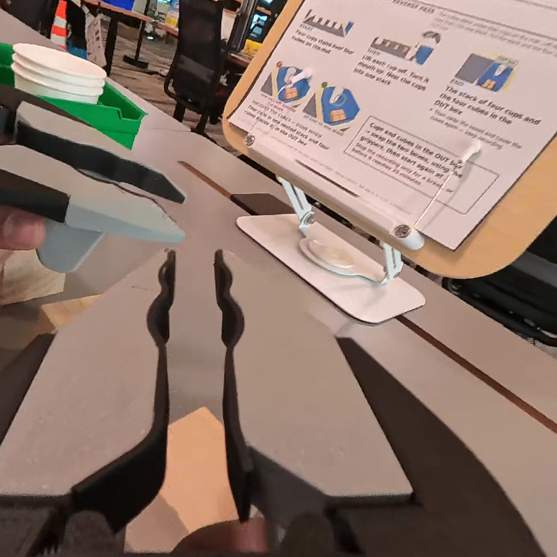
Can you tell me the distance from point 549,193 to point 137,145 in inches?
21.94

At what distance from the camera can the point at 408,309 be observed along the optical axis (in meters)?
0.54

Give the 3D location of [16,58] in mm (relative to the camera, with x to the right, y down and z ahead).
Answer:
(-254, -213, 377)

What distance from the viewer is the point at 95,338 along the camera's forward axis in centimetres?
8.7

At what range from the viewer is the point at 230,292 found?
11.0cm

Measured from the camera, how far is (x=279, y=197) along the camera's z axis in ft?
2.40

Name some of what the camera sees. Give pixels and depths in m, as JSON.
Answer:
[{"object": "cube", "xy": [195, 457], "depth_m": 0.189}]

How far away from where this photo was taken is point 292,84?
1.575 ft

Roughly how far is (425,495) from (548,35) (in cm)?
43.6

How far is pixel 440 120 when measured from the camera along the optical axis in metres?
0.42

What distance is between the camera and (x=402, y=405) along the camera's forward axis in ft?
0.27

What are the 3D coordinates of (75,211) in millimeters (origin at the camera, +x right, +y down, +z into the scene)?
(-94, -31, 182)

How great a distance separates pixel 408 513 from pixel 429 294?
0.58m

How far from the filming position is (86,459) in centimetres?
6.3
